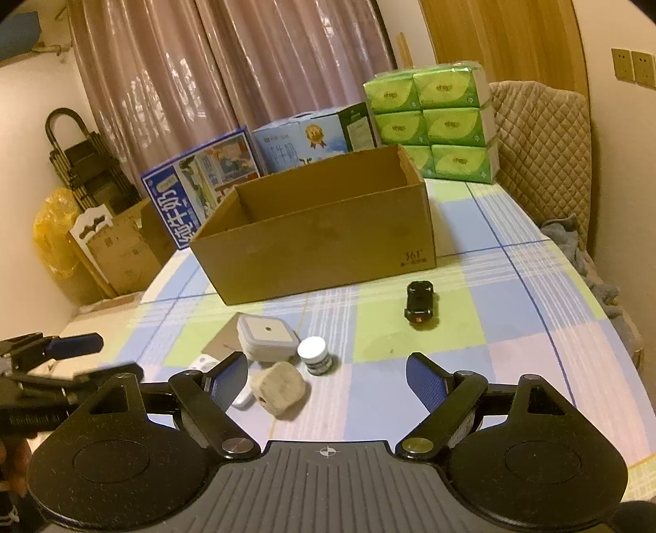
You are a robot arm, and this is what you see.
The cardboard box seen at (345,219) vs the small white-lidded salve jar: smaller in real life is the small white-lidded salve jar.
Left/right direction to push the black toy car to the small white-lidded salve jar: left.
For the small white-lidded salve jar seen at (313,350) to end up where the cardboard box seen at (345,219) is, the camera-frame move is 1.4 inches right, 5.9 inches up and 2.2 inches forward.
